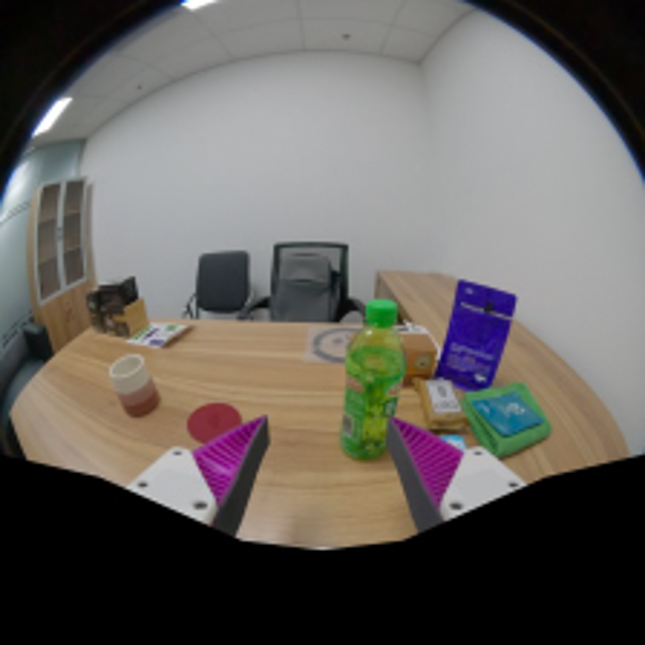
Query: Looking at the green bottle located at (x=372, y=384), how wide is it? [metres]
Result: 0.056 metres
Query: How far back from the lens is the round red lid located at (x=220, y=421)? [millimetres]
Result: 337 millimetres
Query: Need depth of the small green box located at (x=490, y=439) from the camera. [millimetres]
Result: 267 millimetres
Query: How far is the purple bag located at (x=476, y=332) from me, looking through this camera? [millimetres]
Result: 385 millimetres
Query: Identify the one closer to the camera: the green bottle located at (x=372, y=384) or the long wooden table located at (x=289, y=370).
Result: the green bottle
